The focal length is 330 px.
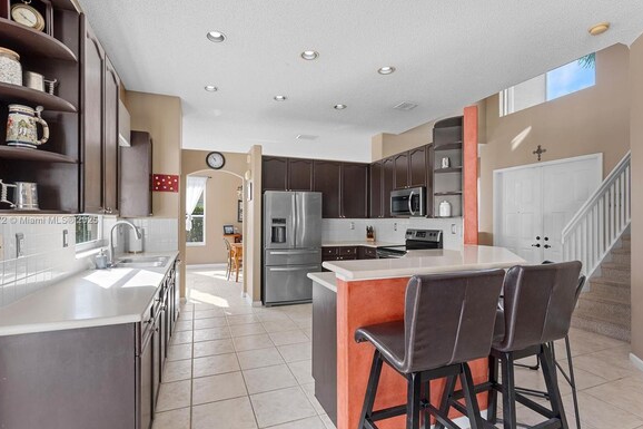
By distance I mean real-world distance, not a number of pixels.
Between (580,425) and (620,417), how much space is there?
37 cm

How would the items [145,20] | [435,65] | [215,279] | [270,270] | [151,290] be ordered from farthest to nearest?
1. [215,279]
2. [270,270]
3. [435,65]
4. [145,20]
5. [151,290]

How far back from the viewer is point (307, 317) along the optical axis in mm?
4321

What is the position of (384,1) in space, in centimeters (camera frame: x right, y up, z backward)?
(45, 153, -240)

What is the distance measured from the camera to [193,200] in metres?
8.33

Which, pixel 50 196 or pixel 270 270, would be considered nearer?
pixel 50 196

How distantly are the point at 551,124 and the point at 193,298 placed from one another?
6.24m

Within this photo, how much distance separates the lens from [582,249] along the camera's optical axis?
423 centimetres

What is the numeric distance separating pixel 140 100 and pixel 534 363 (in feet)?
16.9

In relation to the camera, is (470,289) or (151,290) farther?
(151,290)

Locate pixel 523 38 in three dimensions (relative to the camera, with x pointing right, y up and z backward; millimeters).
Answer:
(1727, 1505, -2884)

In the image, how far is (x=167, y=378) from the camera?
8.51ft

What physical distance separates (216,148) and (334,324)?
20.9 ft

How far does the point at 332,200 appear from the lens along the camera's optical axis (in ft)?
18.5

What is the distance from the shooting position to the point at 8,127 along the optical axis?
135cm

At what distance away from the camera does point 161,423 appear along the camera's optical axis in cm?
201

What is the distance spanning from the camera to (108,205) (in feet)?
7.00

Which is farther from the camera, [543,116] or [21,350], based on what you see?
[543,116]

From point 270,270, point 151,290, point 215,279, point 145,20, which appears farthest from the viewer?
point 215,279

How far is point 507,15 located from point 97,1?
3.05 metres

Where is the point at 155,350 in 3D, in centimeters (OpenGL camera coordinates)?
(-106, -87, -203)

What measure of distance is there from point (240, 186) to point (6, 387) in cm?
762

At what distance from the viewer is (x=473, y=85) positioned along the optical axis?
3852 millimetres
